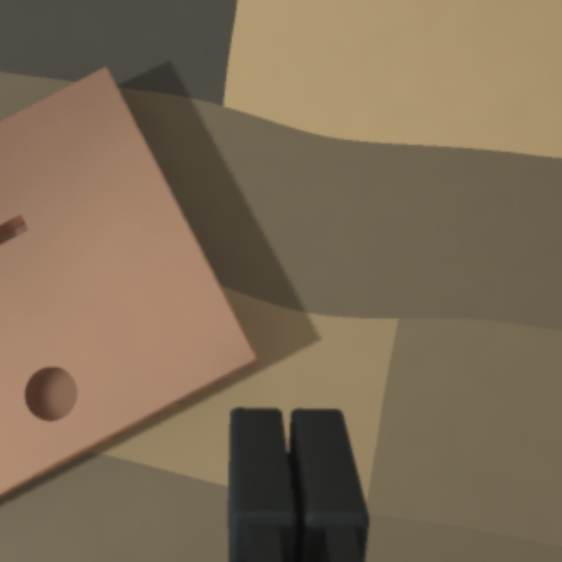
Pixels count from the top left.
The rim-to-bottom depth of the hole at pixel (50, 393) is 0.8 centimeters.
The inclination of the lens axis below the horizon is 81 deg.
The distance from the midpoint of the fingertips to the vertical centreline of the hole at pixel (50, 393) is 4.9 centimeters.
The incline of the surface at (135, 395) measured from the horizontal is 0 deg.
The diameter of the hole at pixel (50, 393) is 1.1 centimeters.
